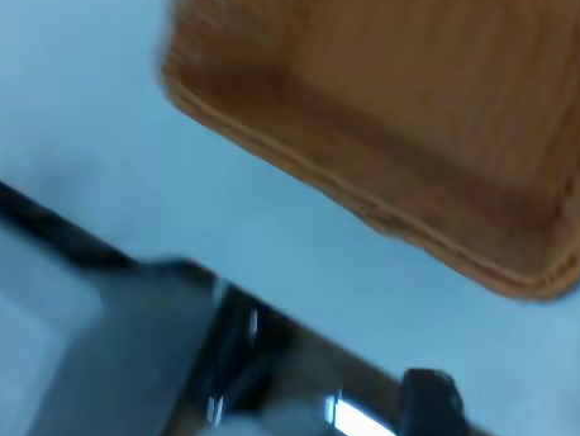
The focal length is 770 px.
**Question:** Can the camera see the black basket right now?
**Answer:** no

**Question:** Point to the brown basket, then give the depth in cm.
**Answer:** (453, 80), 57 cm

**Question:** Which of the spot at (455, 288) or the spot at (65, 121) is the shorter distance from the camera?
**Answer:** spot at (455, 288)

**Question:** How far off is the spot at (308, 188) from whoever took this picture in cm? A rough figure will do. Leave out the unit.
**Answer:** 63

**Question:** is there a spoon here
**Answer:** no

